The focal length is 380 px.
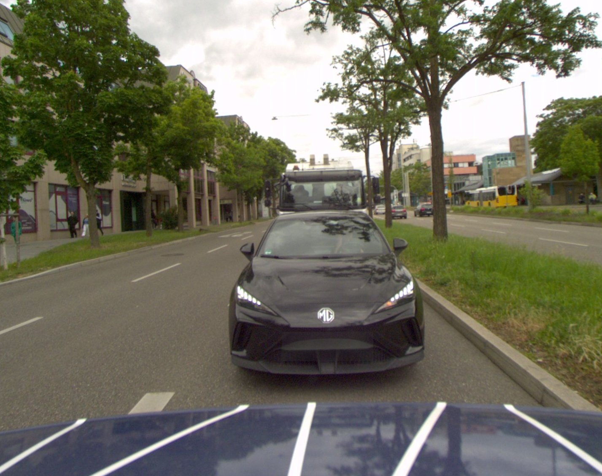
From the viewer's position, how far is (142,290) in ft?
28.8

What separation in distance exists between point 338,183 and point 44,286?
769 centimetres

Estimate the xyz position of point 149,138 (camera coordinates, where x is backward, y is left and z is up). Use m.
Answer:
(-18.98, 7.46, 4.97)

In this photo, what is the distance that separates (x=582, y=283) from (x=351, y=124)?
14058 mm

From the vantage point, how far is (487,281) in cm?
671

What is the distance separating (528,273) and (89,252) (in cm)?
1587

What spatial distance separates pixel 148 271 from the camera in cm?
1156

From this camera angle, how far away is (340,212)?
9144 millimetres

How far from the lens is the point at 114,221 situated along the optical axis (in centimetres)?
3074

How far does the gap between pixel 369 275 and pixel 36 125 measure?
18634 mm

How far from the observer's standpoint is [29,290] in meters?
9.51

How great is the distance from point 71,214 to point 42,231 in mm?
3100

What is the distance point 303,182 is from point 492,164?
6698cm

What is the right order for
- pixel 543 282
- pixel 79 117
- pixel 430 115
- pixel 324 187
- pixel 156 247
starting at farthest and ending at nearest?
pixel 156 247
pixel 79 117
pixel 430 115
pixel 324 187
pixel 543 282

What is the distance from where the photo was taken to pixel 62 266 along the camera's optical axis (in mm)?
12166

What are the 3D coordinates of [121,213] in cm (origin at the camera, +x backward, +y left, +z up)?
(-3108, 1428, 207)

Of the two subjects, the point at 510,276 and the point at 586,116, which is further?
the point at 586,116

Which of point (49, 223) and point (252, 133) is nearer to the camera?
point (49, 223)

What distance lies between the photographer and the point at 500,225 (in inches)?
957

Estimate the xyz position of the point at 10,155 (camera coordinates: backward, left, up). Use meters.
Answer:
(-11.36, 8.46, 2.43)

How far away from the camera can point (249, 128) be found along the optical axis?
4959 centimetres

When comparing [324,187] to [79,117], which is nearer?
[324,187]

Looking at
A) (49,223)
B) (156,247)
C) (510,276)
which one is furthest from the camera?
(49,223)
